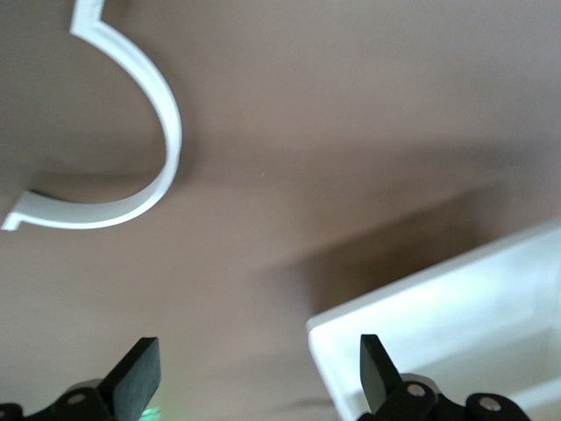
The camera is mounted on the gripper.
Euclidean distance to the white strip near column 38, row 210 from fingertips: 22.1cm
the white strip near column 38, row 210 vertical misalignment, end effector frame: 5.6cm up
